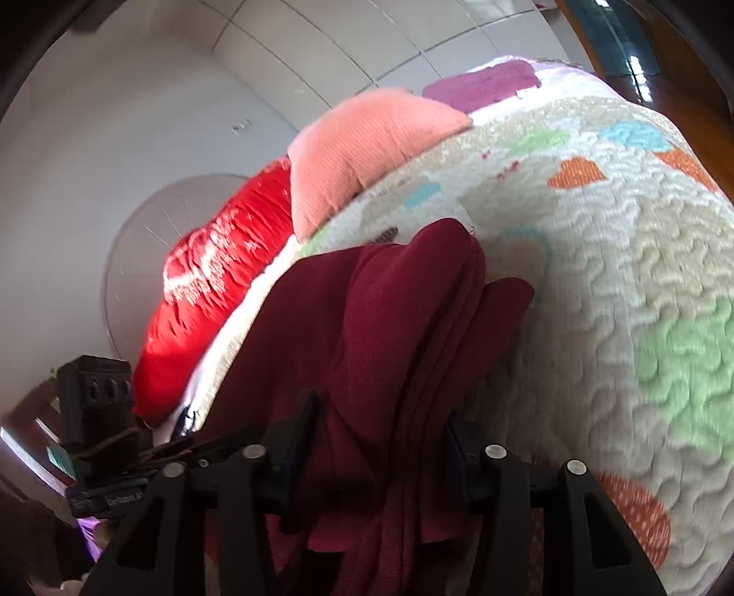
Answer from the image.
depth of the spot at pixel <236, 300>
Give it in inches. 25.7 in.
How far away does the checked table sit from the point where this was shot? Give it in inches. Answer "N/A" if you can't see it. N/A
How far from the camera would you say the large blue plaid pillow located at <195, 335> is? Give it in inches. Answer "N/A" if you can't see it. N/A
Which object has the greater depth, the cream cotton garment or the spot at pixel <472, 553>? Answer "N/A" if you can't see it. N/A
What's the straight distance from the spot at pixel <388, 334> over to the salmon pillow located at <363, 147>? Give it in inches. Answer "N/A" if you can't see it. 17.8 in.
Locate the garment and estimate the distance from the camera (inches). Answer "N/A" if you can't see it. <404, 321>, 4.6 in
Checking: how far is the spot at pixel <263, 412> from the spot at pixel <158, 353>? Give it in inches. 23.2 in.
